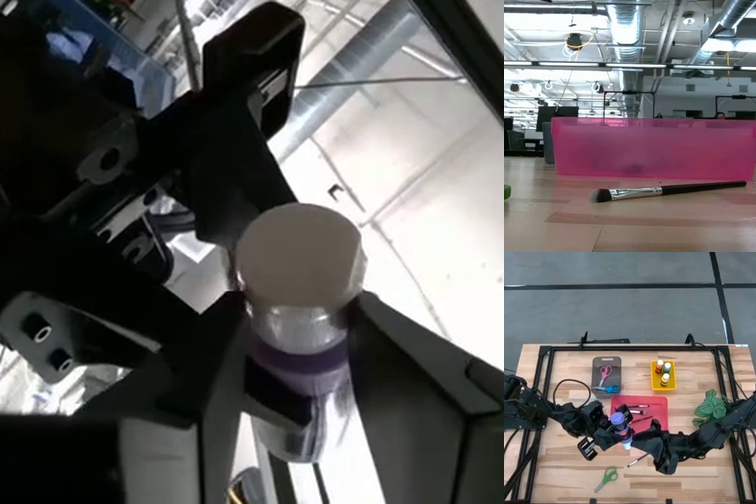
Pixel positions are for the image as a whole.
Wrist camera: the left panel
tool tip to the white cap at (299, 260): 1.3 cm
